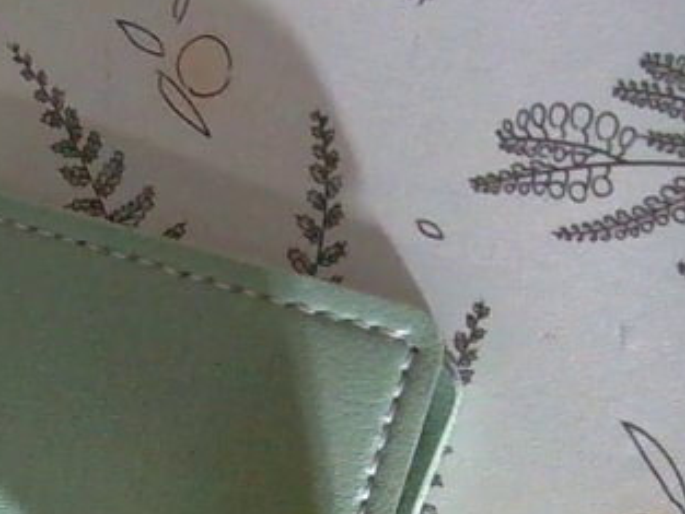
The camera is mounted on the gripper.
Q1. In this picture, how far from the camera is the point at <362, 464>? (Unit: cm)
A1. 8.9

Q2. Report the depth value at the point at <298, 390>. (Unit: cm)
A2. 8.9

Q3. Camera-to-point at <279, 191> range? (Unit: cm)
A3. 10.2

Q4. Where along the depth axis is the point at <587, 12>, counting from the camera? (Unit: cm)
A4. 9.2

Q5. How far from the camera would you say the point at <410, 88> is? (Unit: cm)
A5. 9.7

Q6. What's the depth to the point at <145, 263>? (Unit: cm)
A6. 9.1

